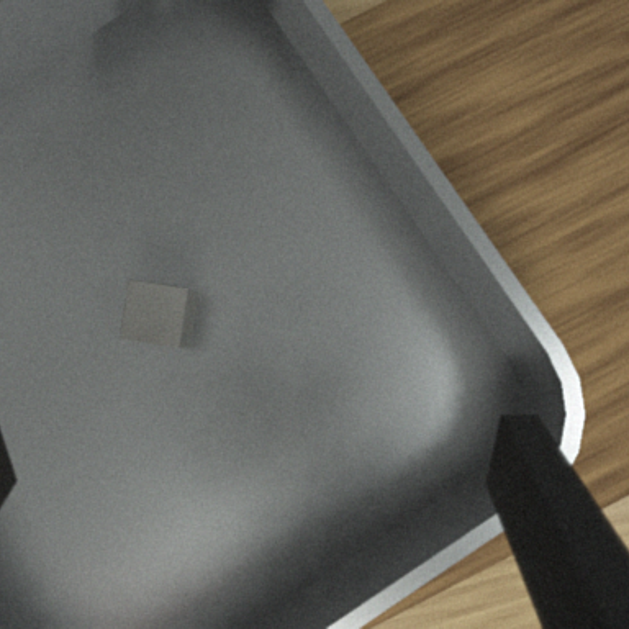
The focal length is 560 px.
Operator: Which horizontal and vertical shift centers the end effector on the surface at <169, 13>? Reply in plain English.
Robot: 5.1 cm to the left and 7.0 cm up to line up with the surface at <169, 13>.
Operator: What is the current distance between the fingertips and the tray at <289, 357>? Reply in plain English.
Robot: It measures 14.2 cm.
Operator: What advance is still needed to bring the fingertips level with the surface at <341, 333>? Reply in plain English.
Robot: Looks like 13.3 cm.
Operator: In this image, how far are the gripper's fingertips from the surface at <220, 330>? Reply in plain English.
Robot: Looks like 14.6 cm.
Operator: Does the TCP fall short of the surface at <169, 13> after 40 cm along its heading? Yes or no?
Robot: no
Operator: Where's the surface at <341, 333> relative to the claw, left or right? Reply in plain English.
Robot: The surface at <341, 333>? right.
